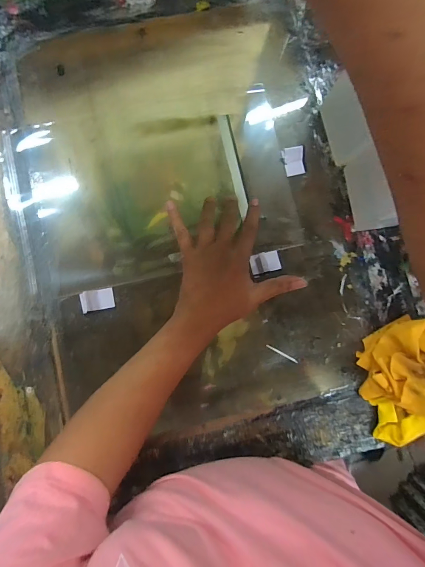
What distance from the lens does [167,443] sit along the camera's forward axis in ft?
1.341

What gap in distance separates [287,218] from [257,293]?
0.138 meters

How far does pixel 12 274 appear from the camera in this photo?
41.0 centimetres

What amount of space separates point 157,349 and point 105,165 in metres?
0.263

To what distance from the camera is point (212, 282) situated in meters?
0.383

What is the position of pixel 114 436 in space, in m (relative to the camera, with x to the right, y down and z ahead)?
(-0.099, 0.154, 0.318)

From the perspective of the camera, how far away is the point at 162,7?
475mm

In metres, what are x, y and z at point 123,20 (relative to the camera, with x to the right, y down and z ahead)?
(-0.131, -0.386, 0.465)

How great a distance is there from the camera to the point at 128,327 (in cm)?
42.5

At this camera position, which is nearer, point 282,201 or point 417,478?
point 282,201

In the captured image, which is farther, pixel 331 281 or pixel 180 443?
pixel 331 281

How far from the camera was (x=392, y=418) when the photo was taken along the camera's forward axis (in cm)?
42.9

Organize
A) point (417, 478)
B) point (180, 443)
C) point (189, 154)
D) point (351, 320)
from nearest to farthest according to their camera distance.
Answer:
point (180, 443), point (351, 320), point (189, 154), point (417, 478)

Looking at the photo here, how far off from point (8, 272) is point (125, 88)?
0.307 m

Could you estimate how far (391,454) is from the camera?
49.41 inches

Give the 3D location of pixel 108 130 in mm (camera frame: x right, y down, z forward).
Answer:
(-146, -214, 442)

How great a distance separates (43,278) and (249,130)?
366 mm

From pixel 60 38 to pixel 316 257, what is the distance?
0.481 meters

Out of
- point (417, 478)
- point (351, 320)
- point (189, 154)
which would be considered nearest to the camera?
point (351, 320)

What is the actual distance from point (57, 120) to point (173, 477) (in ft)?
1.598

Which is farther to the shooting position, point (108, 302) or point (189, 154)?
point (189, 154)

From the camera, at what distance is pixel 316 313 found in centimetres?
44.5

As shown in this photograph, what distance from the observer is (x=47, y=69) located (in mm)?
443
